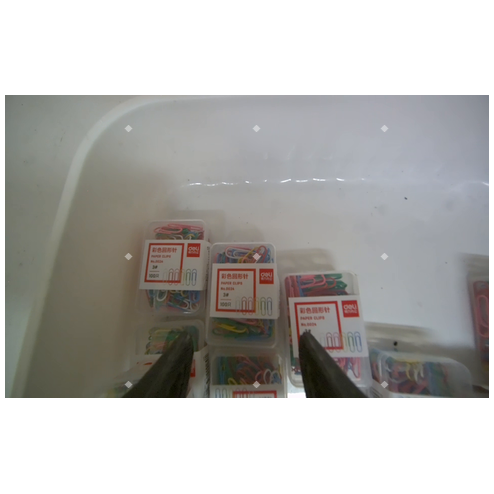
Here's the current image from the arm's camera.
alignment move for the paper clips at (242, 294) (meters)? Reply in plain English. 0.003 m left and 0.004 m up in the end effector's frame.
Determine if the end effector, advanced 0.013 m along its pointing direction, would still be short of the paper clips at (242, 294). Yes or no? yes
